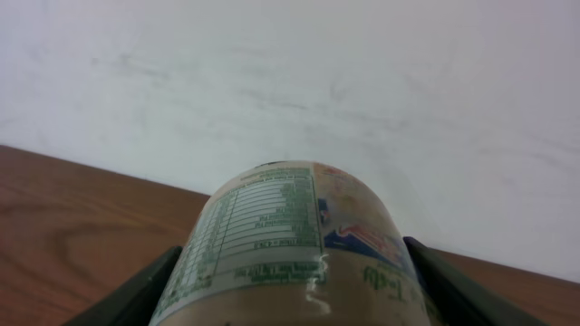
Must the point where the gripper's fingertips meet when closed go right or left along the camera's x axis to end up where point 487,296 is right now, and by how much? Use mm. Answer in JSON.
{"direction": "right", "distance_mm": 42}

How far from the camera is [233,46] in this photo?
0.846 ft

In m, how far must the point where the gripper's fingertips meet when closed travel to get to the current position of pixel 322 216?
0.033

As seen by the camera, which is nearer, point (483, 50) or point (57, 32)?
point (483, 50)

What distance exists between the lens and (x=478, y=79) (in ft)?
0.776

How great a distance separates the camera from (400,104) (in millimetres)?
260

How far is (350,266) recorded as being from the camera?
6.0 cm

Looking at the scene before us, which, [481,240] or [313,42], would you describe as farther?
[481,240]

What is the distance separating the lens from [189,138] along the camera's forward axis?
321 millimetres

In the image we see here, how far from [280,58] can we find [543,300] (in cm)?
37.1

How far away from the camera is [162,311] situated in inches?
2.44

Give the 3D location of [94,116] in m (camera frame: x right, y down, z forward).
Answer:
(-0.217, -0.051, 0.329)

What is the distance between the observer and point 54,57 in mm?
296

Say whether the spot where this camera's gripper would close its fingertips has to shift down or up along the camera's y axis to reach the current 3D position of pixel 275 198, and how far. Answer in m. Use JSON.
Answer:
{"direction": "up", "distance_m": 0.025}

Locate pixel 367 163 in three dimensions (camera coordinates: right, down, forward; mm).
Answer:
(81, 2, 299)

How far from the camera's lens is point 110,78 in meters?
0.297

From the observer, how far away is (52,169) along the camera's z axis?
36.0 cm

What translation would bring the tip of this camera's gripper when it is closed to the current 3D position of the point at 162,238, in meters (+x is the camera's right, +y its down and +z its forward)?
(-0.129, 0.045, 0.210)

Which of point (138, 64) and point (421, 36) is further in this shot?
point (138, 64)

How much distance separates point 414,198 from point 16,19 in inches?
17.06

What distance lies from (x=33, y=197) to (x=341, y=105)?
1.141 ft

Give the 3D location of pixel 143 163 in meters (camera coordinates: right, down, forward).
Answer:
(-0.174, 0.002, 0.355)

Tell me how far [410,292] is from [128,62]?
31.2 centimetres

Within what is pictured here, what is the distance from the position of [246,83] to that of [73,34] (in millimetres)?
173

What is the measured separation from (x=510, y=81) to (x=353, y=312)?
0.261m

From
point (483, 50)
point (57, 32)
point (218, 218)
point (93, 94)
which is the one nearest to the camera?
point (218, 218)

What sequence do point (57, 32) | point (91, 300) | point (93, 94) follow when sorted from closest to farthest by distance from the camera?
point (91, 300) < point (57, 32) < point (93, 94)
